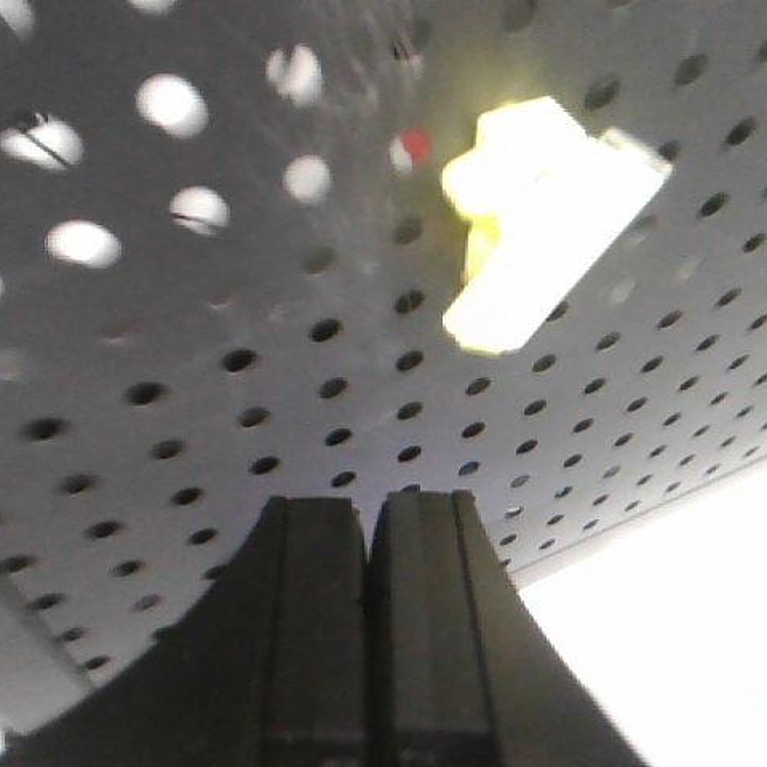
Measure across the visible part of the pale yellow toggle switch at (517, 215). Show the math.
Actual span ~ 3.2 cm
Opposite edges: (453, 159), (583, 273)
Span in pixels = sqrt((583 - 453)**2 + (273 - 159)**2) = 173 px
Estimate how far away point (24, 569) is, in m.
0.161
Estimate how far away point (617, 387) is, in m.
0.209
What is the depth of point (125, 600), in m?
0.182
